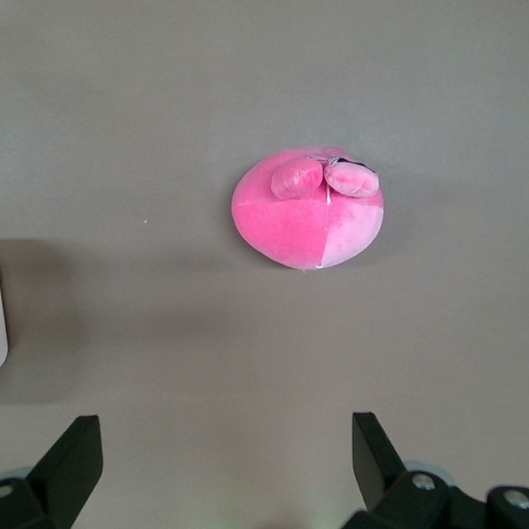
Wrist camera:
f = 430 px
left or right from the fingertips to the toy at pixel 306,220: right
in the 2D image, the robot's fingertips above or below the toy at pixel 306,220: below
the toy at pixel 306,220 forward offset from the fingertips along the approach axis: 0.308 m
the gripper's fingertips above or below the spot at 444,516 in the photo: above
